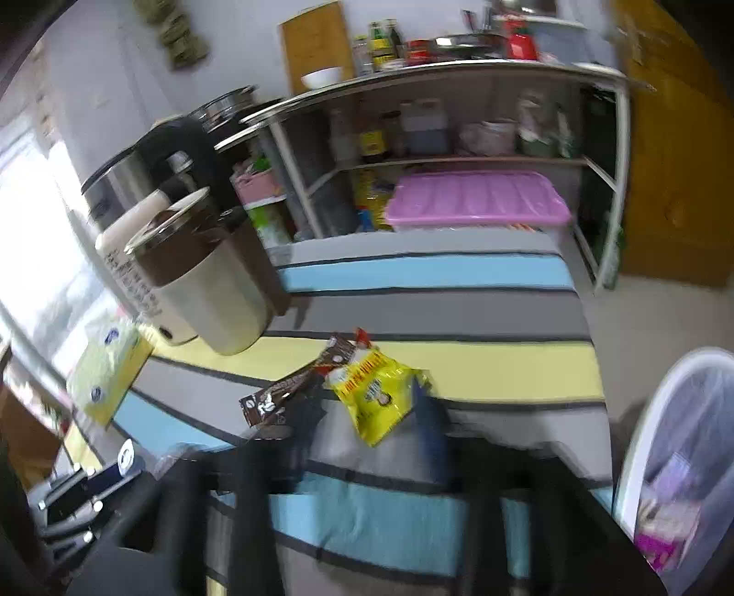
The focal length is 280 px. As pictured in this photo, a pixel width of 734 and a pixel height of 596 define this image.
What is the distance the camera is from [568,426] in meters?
0.122

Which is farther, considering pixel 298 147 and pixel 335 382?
pixel 298 147

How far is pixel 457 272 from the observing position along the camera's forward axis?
0.788 ft

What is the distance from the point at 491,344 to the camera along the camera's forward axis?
180 millimetres

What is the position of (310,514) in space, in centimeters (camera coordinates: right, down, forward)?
(-3.1, 11.8, 12.8)

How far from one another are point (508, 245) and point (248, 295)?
249mm

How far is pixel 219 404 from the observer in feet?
0.669

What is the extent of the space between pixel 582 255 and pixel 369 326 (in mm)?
1127

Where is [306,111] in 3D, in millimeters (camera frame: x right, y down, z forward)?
(-216, -737, 853)

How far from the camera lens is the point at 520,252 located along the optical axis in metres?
0.237

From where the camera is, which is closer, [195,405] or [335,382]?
[335,382]

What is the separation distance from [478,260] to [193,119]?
0.965ft

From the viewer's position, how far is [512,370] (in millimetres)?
161

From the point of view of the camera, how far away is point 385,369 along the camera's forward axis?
0.537 feet

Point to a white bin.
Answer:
(679, 459)

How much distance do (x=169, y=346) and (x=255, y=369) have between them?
16.0 centimetres

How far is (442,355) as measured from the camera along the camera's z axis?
186 millimetres

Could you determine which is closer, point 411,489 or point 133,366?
point 411,489
